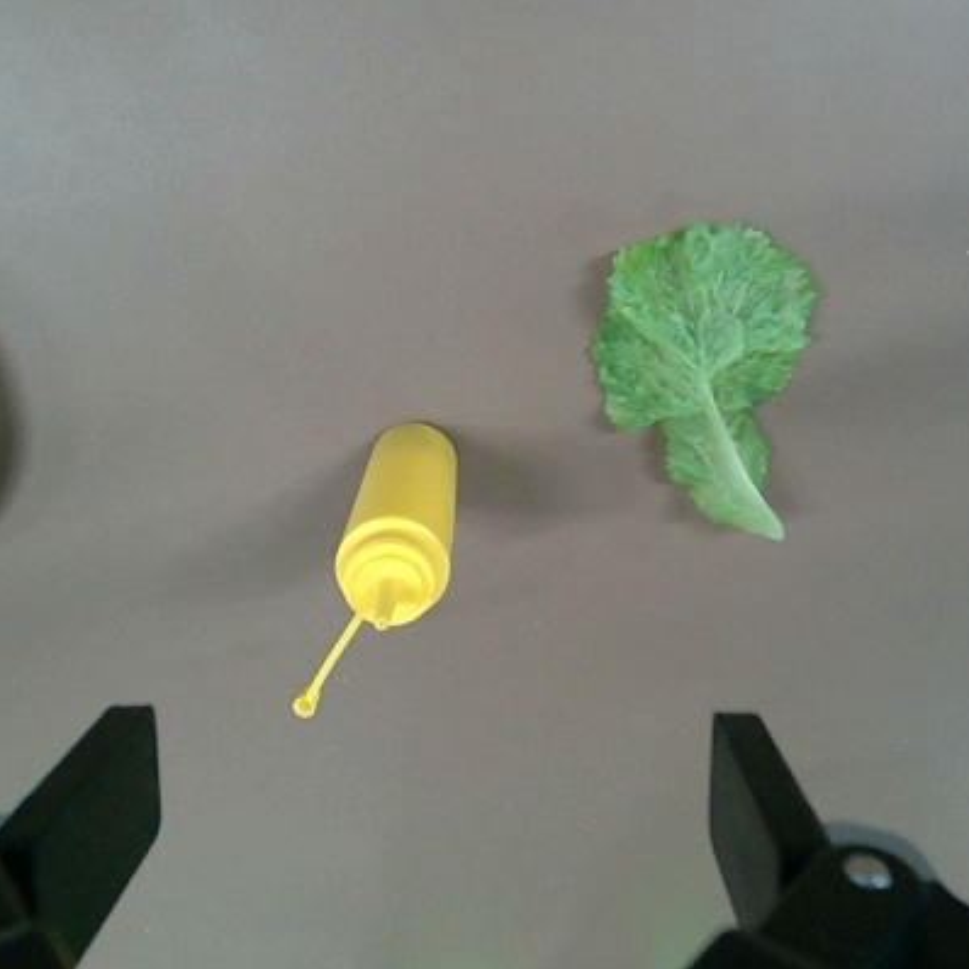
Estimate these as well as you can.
(1) Left or right: which direction should I push the lettuce leaf to widen its gap from the photo's centre line?
Solution: right
(2) Which way, right or left, should a helper shove the lettuce leaf, as seen by the camera, so the gap between it and the gripper grows?
Solution: right
